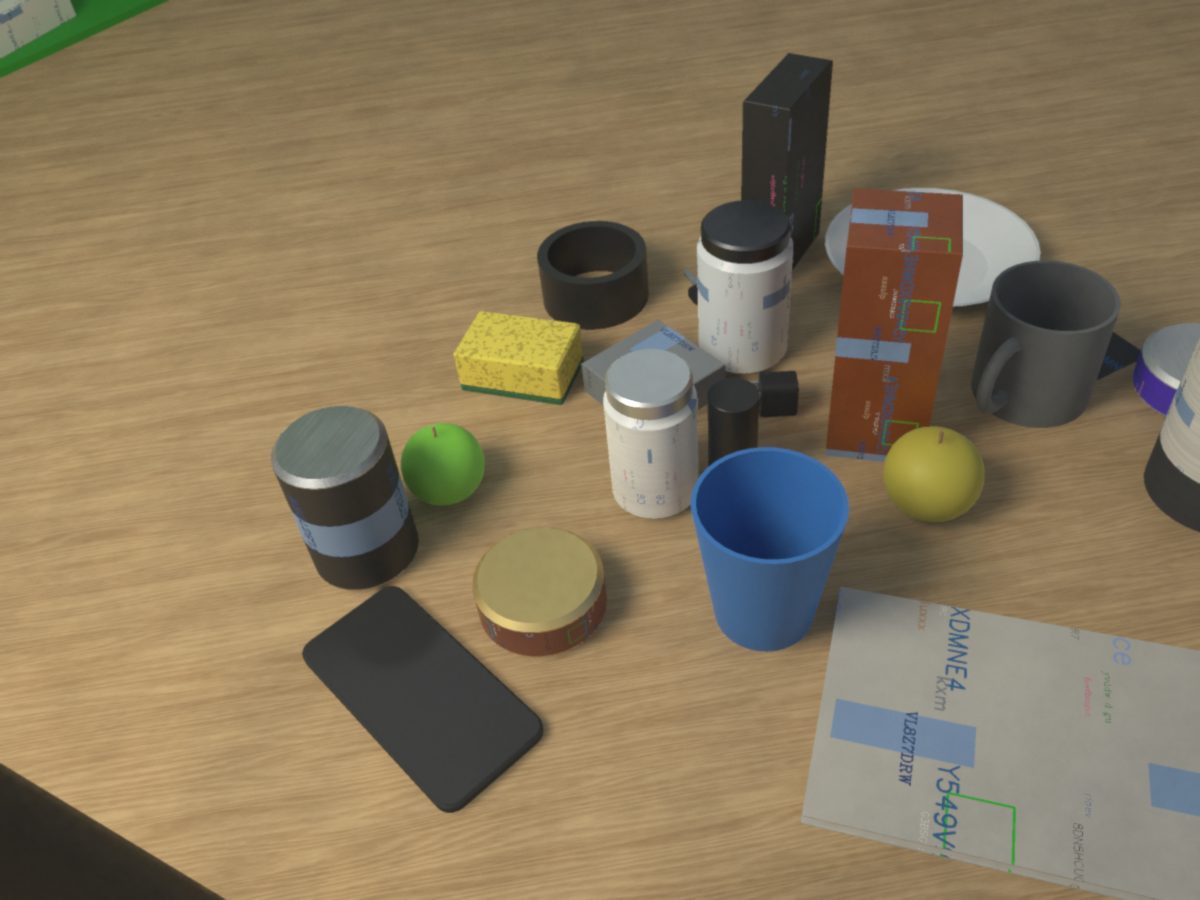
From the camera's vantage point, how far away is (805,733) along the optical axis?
2.036ft

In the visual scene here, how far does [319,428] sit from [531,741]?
239mm

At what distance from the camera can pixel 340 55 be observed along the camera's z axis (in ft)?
4.380

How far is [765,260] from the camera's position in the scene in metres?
0.770

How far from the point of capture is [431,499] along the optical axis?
2.453 ft

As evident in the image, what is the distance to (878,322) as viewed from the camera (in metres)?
0.682

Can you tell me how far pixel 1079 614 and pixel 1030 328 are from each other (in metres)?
0.197

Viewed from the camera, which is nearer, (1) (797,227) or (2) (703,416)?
(2) (703,416)

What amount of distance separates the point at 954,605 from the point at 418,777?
350mm

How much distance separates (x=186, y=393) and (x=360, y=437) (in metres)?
0.295

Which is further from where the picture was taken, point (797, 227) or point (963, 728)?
point (797, 227)

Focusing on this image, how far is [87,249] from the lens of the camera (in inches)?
41.66

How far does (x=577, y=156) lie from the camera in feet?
3.647

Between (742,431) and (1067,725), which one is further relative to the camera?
(742,431)

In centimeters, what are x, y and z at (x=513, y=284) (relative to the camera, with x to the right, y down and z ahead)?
(-7.9, -15.0, 95.9)

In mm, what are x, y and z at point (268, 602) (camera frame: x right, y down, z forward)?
(-226, 104, 721)

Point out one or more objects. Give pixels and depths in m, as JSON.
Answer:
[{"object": "jar", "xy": [744, 285], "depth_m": 0.780}, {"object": "box", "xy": [893, 317], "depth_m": 0.677}]

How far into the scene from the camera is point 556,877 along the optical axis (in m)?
0.572
